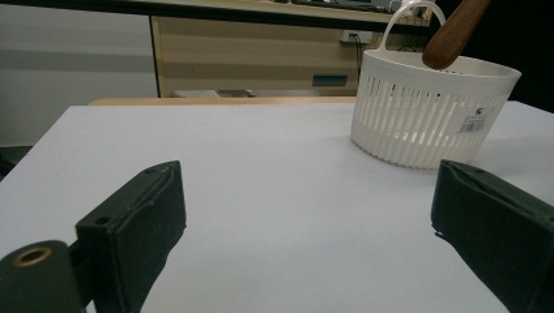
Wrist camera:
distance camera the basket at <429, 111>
10.4 in
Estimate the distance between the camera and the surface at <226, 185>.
9.5 in
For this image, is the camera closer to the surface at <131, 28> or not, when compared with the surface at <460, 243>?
no
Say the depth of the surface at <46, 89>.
45.9 in
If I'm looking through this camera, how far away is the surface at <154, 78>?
51.1 in
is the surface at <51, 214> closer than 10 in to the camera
yes
